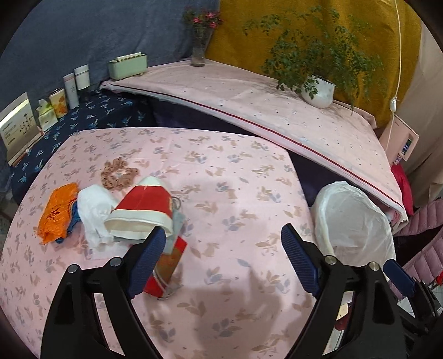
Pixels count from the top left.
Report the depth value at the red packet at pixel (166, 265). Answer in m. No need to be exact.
0.19 metres
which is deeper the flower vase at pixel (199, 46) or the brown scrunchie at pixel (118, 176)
the flower vase
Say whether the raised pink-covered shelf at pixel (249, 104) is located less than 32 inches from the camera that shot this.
yes
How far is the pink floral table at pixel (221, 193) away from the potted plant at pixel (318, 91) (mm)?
635 millimetres
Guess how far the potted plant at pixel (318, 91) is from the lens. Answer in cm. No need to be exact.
57 centimetres
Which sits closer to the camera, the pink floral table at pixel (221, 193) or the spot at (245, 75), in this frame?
the pink floral table at pixel (221, 193)
